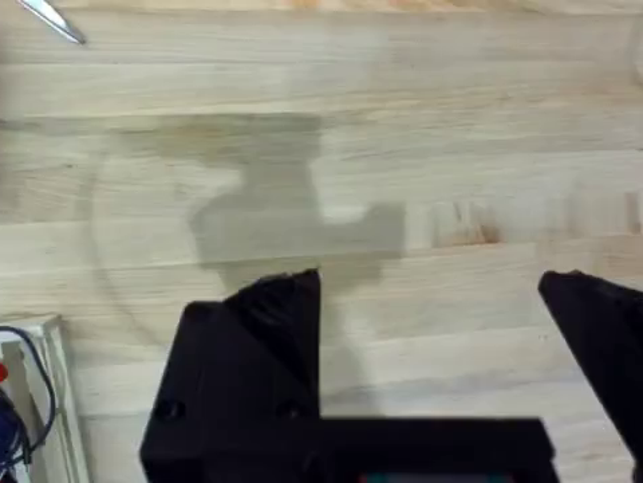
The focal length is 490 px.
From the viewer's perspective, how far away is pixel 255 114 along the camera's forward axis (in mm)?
457

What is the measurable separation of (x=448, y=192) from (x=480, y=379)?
202mm

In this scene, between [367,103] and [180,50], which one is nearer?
[180,50]

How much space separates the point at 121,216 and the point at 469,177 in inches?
13.39

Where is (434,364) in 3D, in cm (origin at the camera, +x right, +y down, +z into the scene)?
(11.9, 12.8, 51.0)

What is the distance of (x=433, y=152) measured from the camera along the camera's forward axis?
48.8 cm

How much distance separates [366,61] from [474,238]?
8.16 inches

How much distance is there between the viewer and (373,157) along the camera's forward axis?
0.479 metres

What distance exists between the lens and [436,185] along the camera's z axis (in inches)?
19.35

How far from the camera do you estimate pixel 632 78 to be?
51.3cm

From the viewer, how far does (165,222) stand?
454 millimetres

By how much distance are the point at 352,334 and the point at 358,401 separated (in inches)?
2.80

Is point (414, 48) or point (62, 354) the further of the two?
point (414, 48)

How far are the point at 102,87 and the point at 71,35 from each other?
0.049m

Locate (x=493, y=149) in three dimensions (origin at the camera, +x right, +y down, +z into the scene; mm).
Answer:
(175, -93, 497)

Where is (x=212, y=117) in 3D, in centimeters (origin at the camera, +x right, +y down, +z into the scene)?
(-10.1, -11.4, 45.2)

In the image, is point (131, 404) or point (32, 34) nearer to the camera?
point (32, 34)

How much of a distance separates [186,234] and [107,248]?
0.072 meters

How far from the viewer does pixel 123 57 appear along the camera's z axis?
1.429 feet

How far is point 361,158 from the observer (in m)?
0.477

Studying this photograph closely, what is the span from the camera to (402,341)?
0.502 meters
